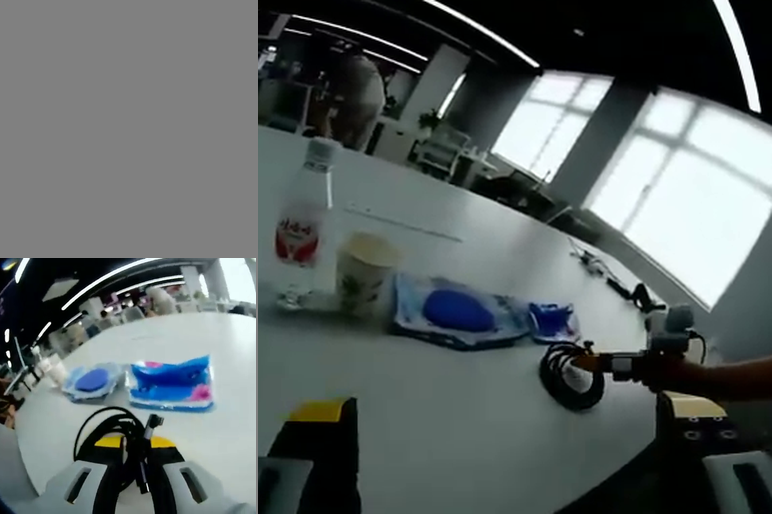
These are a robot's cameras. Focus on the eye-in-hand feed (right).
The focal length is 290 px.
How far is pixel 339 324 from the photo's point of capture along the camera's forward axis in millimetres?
256

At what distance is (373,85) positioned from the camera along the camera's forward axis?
194.3 cm

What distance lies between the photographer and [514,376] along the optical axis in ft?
1.136

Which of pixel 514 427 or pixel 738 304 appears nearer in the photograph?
pixel 514 427

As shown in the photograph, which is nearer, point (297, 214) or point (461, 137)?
point (297, 214)

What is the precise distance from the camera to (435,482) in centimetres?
16.7

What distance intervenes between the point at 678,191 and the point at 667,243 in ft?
1.637

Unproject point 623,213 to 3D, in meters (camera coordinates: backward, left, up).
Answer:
(-2.666, -1.073, 0.443)

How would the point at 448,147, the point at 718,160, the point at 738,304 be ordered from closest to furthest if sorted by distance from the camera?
the point at 738,304, the point at 718,160, the point at 448,147

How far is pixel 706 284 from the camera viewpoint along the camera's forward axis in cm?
192.7

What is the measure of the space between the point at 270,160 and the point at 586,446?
0.863 metres

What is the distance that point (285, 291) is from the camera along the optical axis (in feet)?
0.719

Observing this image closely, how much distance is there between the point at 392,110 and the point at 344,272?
5755 millimetres

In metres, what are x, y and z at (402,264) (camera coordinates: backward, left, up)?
(-0.436, 0.181, -0.010)

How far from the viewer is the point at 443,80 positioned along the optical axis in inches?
181.32

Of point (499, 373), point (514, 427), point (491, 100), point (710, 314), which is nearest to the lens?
point (514, 427)

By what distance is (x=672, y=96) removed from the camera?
2.403 m

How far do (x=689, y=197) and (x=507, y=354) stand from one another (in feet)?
8.168

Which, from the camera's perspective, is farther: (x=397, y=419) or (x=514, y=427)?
(x=514, y=427)

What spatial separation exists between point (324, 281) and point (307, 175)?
0.518 ft

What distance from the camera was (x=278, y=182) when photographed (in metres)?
0.422

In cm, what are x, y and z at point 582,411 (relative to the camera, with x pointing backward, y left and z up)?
(-34.7, -9.8, -21.2)

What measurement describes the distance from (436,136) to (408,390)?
128.35 inches
